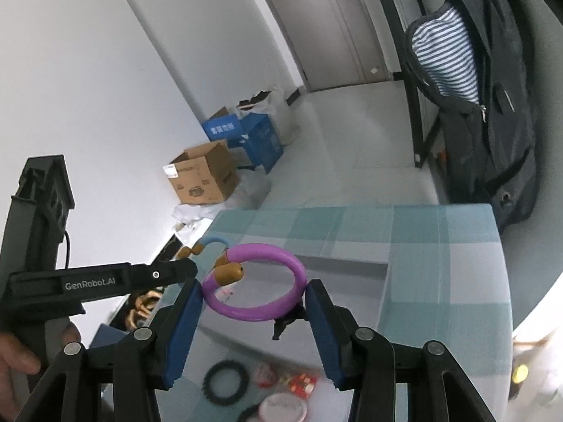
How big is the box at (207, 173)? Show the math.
Physical size ~ 29.6 cm
Endpoints: (174, 188), (233, 163)
Size in pixels = sqrt((233 - 174)**2 + (188 - 163)**2) = 64 px
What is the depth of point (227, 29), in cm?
142.5
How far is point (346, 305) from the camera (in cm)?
23.0
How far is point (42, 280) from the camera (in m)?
0.096
